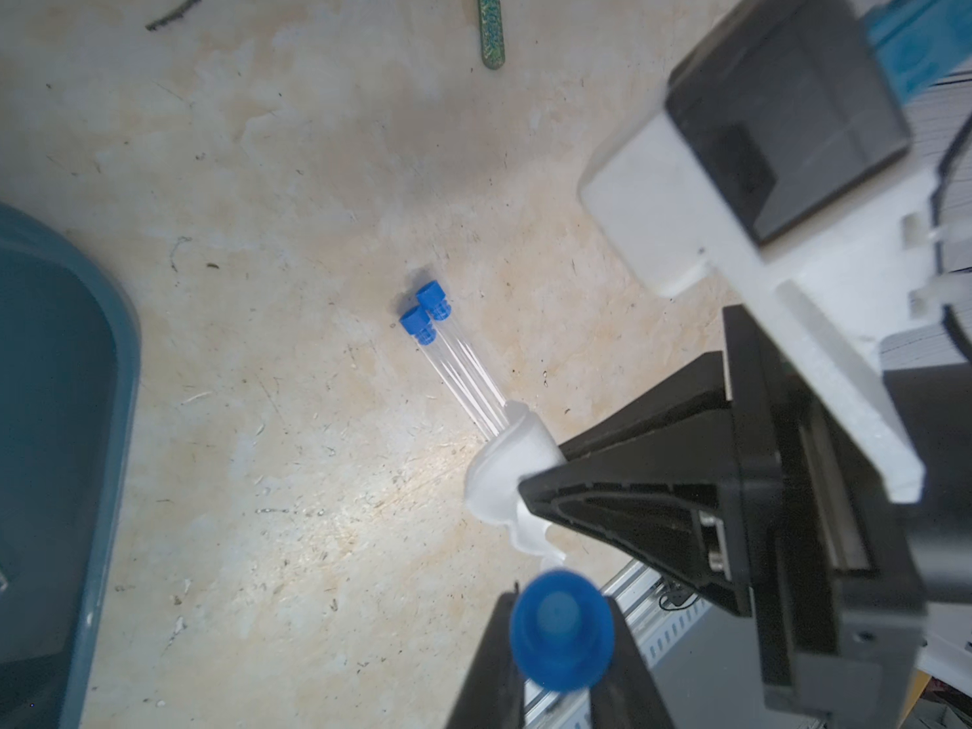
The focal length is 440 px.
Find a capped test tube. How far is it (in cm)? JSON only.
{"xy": [554, 617], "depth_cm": 7.3}
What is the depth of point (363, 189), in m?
0.245
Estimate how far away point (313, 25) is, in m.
0.221
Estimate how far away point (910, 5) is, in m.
0.063
